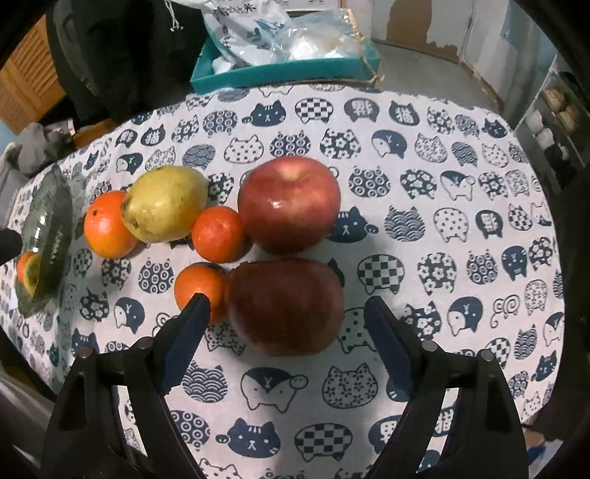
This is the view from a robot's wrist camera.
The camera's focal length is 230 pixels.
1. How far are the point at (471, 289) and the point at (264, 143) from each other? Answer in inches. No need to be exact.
Approximately 10 inches.
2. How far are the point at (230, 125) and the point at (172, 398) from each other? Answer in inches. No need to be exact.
Approximately 11 inches.
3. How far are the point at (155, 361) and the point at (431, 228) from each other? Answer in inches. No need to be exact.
Approximately 9 inches.
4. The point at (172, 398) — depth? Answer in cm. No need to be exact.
The camera is 14 centimetres from the point at (172, 398).
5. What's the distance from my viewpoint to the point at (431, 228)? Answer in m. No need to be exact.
Estimated at 0.18 metres.
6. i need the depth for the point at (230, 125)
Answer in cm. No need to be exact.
It's roughly 23 centimetres from the lens.
